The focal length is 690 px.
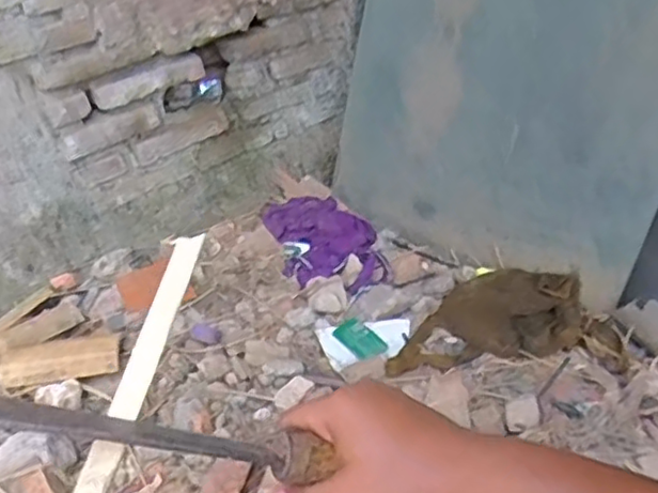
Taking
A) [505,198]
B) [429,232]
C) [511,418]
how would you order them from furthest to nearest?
1. [429,232]
2. [505,198]
3. [511,418]

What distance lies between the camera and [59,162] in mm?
1294

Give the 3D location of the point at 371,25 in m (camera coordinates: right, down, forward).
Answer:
(0.087, -0.454, 1.423)

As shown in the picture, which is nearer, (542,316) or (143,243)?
(542,316)

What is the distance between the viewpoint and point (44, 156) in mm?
1271

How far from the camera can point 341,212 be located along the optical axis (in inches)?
59.80

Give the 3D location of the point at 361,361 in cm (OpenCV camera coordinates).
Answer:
(5.3, 18.9, 113.3)

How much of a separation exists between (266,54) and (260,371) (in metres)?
0.713

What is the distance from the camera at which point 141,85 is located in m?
1.348

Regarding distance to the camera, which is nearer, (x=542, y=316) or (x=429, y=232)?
(x=542, y=316)

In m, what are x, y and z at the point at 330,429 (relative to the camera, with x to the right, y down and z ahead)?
(0.001, 0.111, 0.420)

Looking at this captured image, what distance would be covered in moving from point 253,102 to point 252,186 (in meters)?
0.186

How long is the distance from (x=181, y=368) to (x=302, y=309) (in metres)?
0.241

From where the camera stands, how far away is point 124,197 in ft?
4.584

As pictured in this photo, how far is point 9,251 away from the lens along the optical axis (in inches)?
50.76

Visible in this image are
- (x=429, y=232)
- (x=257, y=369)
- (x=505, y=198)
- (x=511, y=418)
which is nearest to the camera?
(x=511, y=418)

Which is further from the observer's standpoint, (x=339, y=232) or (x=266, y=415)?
(x=339, y=232)

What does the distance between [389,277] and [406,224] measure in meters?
0.154

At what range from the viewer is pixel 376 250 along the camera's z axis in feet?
4.535

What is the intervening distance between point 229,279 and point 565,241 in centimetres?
63.5

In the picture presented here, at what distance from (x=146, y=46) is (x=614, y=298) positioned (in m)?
0.957

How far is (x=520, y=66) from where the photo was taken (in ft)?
4.038

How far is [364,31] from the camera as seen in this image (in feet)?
4.731
